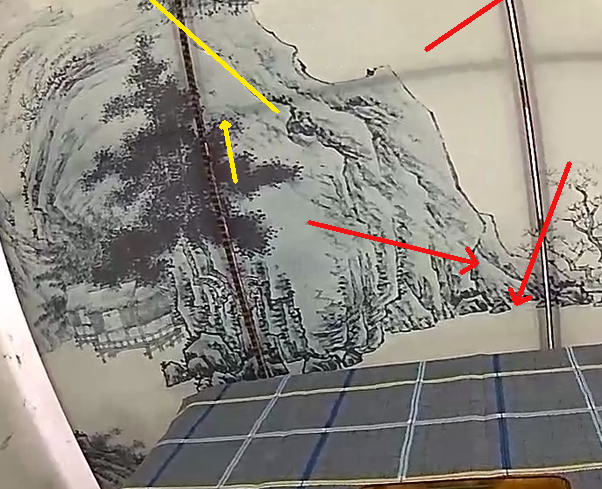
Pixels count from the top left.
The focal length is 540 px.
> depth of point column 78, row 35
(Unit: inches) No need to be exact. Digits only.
35
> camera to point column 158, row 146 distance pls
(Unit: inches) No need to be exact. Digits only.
35
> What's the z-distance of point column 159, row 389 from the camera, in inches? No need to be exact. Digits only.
39
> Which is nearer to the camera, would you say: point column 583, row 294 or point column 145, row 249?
point column 583, row 294
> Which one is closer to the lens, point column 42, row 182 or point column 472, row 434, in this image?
point column 472, row 434
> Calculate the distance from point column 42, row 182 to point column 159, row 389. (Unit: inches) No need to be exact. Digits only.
18
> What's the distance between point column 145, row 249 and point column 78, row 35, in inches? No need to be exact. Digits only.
17
